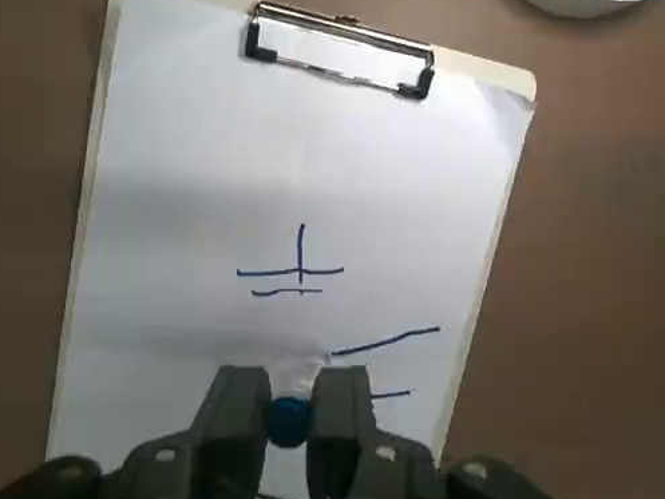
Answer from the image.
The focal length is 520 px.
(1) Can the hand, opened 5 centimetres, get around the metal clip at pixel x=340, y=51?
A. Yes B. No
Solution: A.
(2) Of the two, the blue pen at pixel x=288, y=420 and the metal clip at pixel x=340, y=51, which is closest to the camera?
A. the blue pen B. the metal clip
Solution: A.
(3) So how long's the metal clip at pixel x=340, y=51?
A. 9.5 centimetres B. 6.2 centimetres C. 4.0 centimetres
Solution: A.
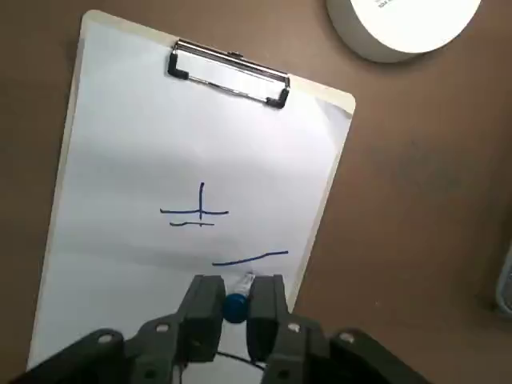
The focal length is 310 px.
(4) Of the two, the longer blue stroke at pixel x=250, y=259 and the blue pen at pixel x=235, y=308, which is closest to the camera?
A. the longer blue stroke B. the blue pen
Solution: B.
